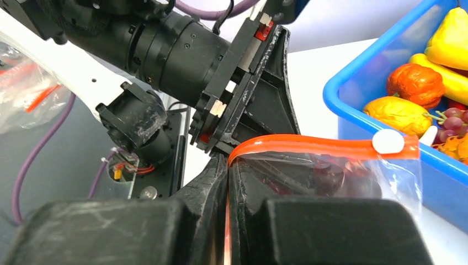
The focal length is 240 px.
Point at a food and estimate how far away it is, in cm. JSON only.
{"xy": [413, 81], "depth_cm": 35.1}
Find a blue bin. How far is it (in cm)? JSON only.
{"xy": [355, 86], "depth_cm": 33.6}
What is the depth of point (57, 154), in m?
0.509
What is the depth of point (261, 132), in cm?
16.5
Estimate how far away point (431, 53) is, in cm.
37.3
